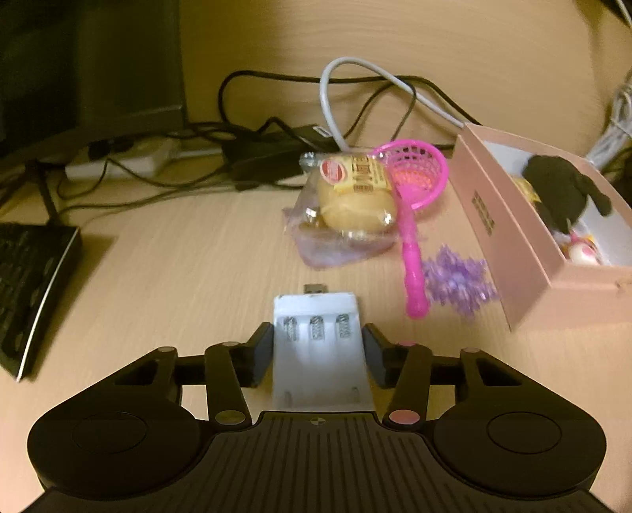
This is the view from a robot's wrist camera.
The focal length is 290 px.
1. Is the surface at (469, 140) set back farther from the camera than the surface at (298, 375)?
Yep
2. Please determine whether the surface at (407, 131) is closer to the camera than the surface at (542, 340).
Nope
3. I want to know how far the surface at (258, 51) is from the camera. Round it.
I'd say 25 centimetres.
